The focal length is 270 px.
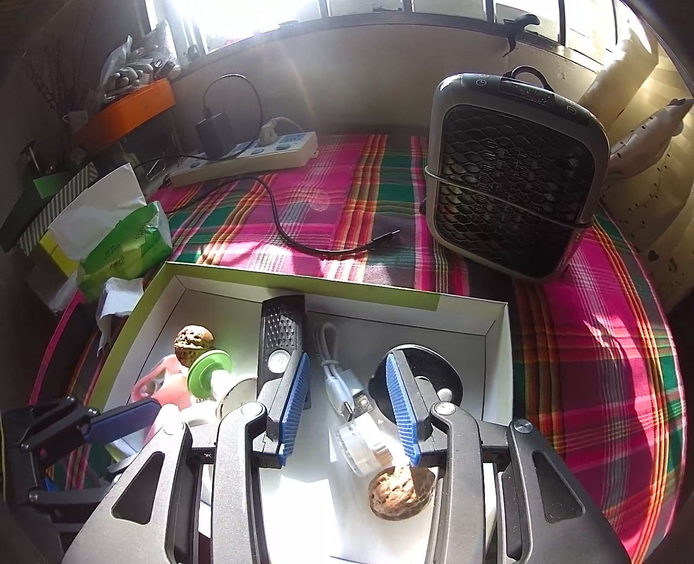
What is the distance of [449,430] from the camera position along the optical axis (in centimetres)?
7.0

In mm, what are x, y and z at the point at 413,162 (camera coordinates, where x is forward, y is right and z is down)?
(297, 85, -160)

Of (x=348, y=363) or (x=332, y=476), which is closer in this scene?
(x=332, y=476)

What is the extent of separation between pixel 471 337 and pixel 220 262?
20.6cm

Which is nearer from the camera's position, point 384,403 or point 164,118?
point 384,403

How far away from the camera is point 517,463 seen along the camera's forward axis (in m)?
0.052

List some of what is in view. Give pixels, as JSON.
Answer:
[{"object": "white USB cable", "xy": [343, 382]}]

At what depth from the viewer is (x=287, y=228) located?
23.6 centimetres

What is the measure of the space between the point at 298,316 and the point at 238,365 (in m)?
0.054

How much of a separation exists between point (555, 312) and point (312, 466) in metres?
0.189

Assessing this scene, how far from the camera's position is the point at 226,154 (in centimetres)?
34.4

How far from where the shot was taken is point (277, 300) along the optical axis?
156 millimetres

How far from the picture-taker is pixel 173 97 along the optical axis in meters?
0.379

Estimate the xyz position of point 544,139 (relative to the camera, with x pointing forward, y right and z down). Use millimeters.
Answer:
(91, 102, -78)

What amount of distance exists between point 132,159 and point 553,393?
70.2 centimetres

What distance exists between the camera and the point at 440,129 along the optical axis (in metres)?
0.129

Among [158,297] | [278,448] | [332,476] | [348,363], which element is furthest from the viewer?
[158,297]

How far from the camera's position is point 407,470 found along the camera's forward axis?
0.306 feet
